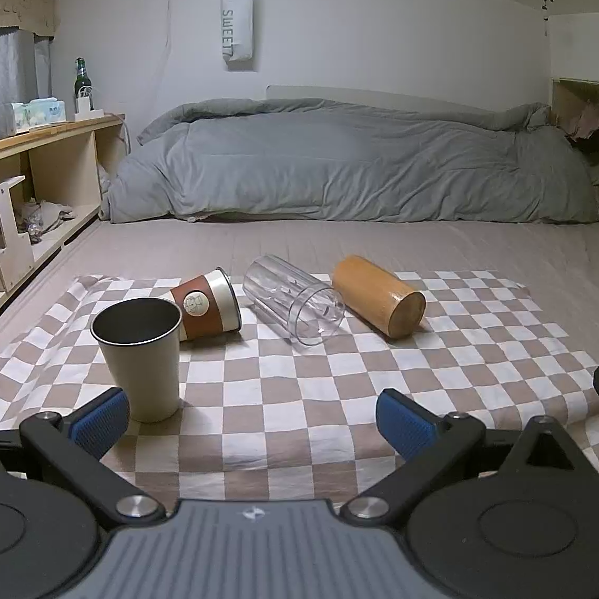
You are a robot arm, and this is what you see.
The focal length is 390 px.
Measured across, the wooden cup at 380,297 comes to 7 centimeters.
distance from the checkered cloth at 275,418 to the wooden cup at 380,297 is roughly 21 centimeters
